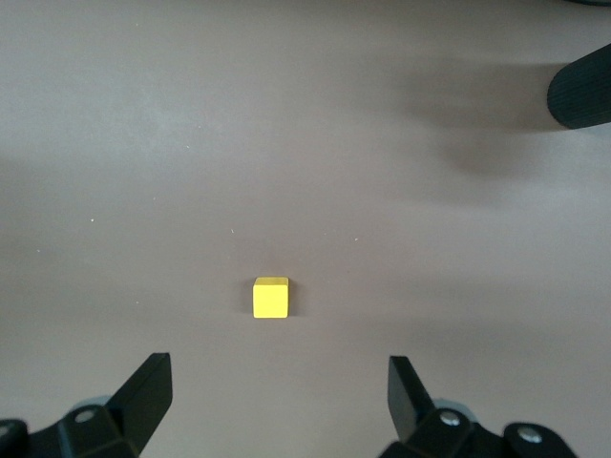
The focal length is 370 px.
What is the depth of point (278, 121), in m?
0.547
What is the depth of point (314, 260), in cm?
57.3
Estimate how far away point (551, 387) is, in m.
0.594
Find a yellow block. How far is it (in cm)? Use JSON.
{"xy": [269, 297], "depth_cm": 52.8}
